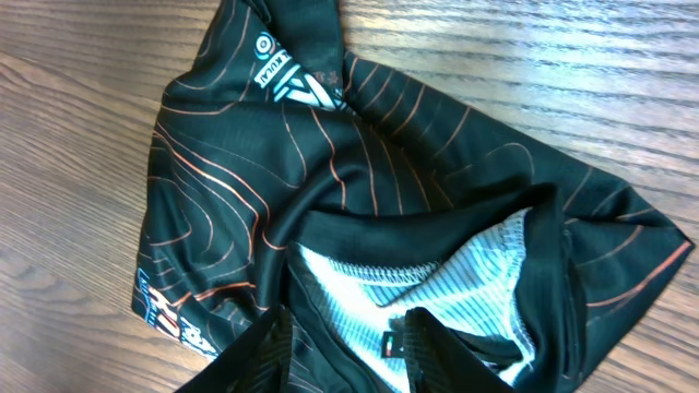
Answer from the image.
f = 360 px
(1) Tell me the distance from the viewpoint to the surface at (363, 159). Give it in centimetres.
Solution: 11.7 cm
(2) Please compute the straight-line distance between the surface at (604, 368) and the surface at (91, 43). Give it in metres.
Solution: 0.321 m
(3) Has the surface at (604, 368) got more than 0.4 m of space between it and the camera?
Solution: No
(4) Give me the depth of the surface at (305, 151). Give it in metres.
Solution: 0.126 m
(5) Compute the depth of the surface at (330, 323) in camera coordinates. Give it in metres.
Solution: 0.163 m
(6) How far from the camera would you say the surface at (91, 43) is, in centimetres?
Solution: 20.8 cm
